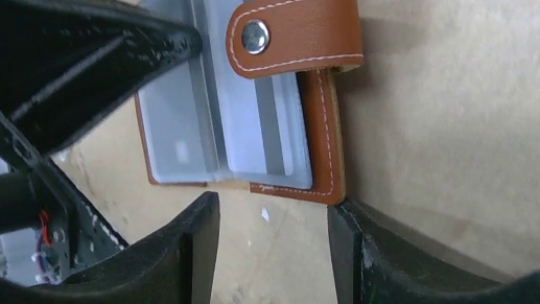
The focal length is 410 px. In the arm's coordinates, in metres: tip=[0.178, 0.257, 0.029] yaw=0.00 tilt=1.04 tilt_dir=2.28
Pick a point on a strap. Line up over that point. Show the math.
Strap: pixel (296, 31)
Spot straight below the gripper: (280, 198)
Offset right in the picture ≈ 0.027 m
Offset up in the picture ≈ 0.056 m
Picture right, in the arm's axes = (cos(yaw), sin(yaw)) = (cos(0.00), sin(0.00)) = (1.000, 0.000)
Picture up, in the arm's axes = (-sin(yaw), cos(yaw)) = (0.000, 1.000)
Move = offset right × picture right + offset up × picture up = 0.027 × (1.000, 0.000) + 0.056 × (0.000, 1.000) = (0.027, 0.056) m
New position = tip + move = (0.178, 0.257) + (0.027, 0.056) = (0.205, 0.313) m
Length of the move = √(0.027² + 0.056²) = 0.062 m
Lined up before moving (within 0.02 m)? 0.062 ≥ 0.02, so no
